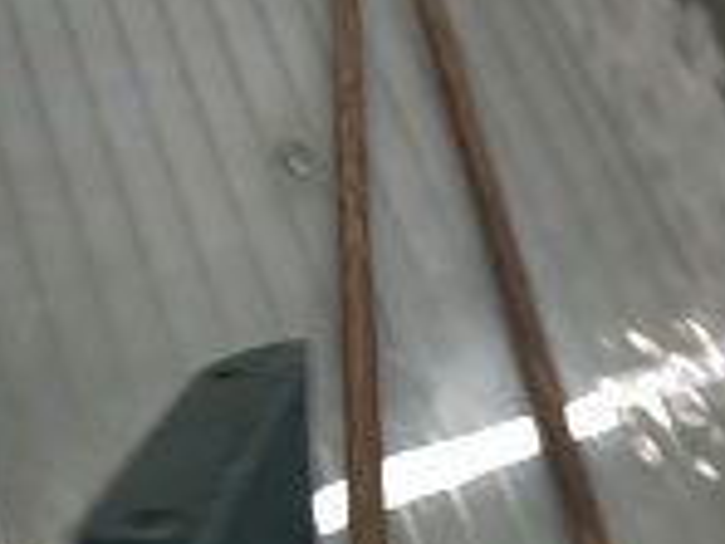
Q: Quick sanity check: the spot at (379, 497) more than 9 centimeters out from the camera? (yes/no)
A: Yes
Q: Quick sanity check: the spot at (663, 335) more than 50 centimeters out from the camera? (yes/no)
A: No
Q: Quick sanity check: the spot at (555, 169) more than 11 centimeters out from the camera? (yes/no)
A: Yes
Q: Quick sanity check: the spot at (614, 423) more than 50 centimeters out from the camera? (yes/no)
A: No
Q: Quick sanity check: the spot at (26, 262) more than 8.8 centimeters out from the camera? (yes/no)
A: Yes
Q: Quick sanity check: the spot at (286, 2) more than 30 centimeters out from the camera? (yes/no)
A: No
